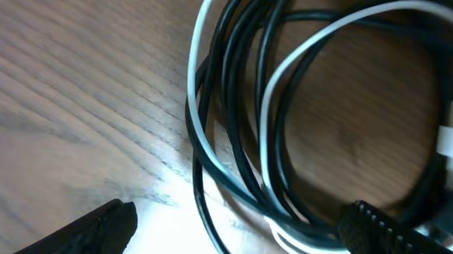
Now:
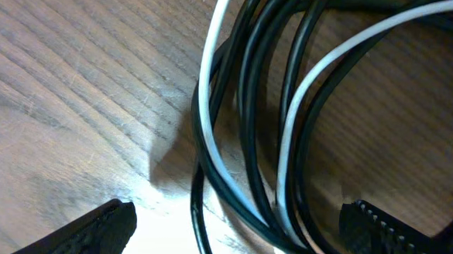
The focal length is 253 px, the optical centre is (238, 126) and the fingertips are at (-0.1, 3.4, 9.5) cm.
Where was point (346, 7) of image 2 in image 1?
[299, 18]
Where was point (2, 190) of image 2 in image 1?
[39, 201]
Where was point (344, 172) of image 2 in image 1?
[317, 152]
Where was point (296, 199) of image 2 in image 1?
[281, 179]
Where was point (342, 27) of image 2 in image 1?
[297, 35]
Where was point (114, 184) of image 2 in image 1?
[131, 186]
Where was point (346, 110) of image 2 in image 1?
[312, 101]
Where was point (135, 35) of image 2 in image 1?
[134, 61]
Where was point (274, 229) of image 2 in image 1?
[265, 205]
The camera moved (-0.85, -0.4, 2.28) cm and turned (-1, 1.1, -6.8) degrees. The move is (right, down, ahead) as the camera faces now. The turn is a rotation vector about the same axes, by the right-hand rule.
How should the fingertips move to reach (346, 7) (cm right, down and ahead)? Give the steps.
Same point in image 1: (299, 18)
Lens distortion: small
With the camera's turn undone = (299, 18) rotated by (1, -1.1, 6.8) degrees = (307, 21)
Parallax in x = 307 - 346 = -39 px
Pixels from centre = 307 - 238 = 69 px
Depth = (focal length × move right - pixels from centre × move ahead) / parallax = (253 × (-0.85) - 69 × 2.28) / (-39) = (-215.05 - 157.32) / (-39) = -372.37 / (-39) = 9.5 cm
Right of the camera = (x - centre x) × depth / focal length = (346 - 238) × 9.5 / 253 = 4.1 cm
Down from the camera = (y - centre y) × depth / focal length = (7 - 126) × 9.5 / 253 = -4.5 cm
Offset = (right, down, depth) - fingertips = (4.1, -4.5, 9.5) - (-0.1, 3.4, 9.5) = (4.2, -7.9, 0.0) cm
If I closed now, would that point be between the fingertips? no
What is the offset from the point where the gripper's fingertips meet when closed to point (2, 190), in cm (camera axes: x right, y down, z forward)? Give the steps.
Same point in image 1: (39, 201)
Lens distortion: small
With the camera's turn undone = (39, 201) rotated by (1, -1.1, 6.8) degrees = (25, 173)
Parallax in x = 25 - 2 = 23 px
Pixels from centre = 25 - 238 = -213 px
Depth = (focal length × move right - pixels from centre × move ahead) / parallax = (253 × (-0.85) - (-213) × 2.28) / 23 = (-215.05 - (-485.64)) / 23 = 270.59 / 23 = 11.8 cm
Right of the camera ≈ -11.2 cm
Down from the camera ≈ 3.0 cm
Offset = (right, down, depth) - fingertips = (-11.2, 3.0, 11.8) - (-0.1, 3.4, 9.5) = (-11.1, -0.4, 2.3) cm
If I closed now, would that point be between the fingertips? no
